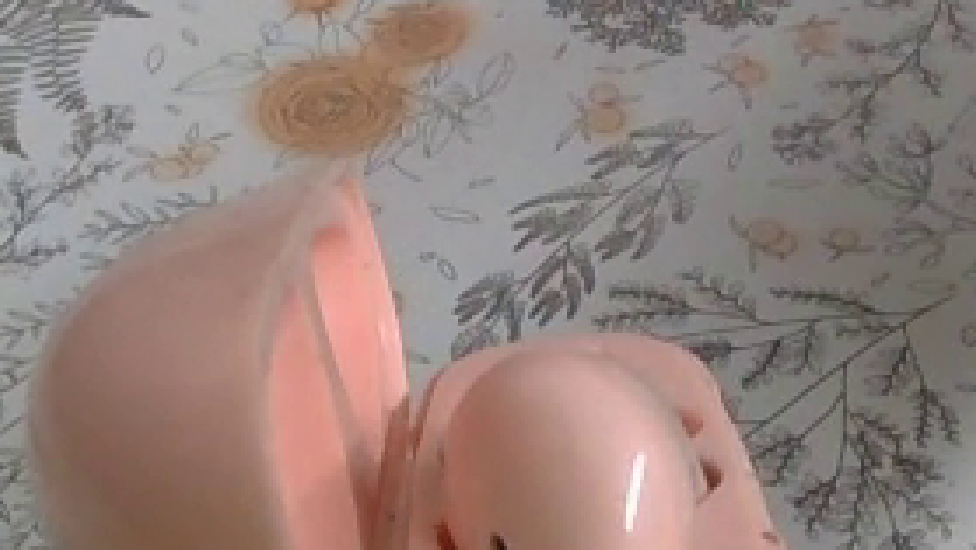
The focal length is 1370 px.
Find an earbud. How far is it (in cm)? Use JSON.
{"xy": [575, 481], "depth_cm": 6.3}
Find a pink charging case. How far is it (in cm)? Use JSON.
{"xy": [239, 474], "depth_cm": 5.8}
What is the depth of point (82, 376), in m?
0.064
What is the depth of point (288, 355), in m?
0.066
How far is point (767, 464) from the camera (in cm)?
30.1
